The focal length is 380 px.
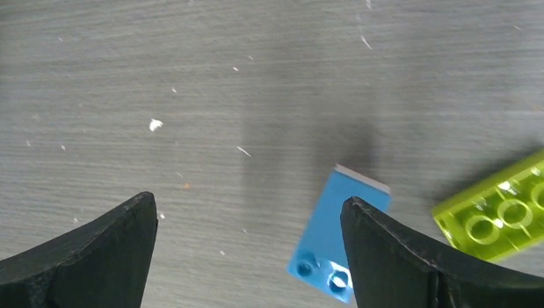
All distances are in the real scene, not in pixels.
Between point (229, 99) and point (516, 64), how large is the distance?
0.507 feet

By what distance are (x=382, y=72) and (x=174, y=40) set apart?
0.426ft

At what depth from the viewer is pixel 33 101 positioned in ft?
0.915

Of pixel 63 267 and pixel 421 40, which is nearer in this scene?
pixel 63 267

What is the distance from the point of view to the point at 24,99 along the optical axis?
0.923 feet

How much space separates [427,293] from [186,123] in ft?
0.644

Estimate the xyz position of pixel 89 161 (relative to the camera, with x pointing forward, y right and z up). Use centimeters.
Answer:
(27.1, -13.4, -0.5)

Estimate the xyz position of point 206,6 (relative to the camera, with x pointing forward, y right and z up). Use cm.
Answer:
(23.3, -4.0, 9.1)

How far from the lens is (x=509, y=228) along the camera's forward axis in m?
0.187

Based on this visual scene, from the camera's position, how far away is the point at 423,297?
0.080 m

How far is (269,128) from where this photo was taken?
0.232 meters

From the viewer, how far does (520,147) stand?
0.198 m

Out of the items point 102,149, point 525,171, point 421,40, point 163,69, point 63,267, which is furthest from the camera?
point 102,149

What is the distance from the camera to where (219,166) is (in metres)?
0.244

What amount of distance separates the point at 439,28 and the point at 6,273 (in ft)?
0.688

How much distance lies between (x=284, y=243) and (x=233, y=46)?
12.6 cm

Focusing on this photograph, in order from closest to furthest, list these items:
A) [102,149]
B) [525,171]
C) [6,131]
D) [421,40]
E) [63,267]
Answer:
[63,267] < [525,171] < [421,40] < [102,149] < [6,131]

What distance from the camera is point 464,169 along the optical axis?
206 mm

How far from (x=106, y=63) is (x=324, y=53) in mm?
149

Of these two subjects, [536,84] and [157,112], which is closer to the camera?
[536,84]

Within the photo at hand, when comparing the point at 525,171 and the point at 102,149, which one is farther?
the point at 102,149

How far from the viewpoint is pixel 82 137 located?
0.271m

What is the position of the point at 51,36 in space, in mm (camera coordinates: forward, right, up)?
(268, -160, 85)
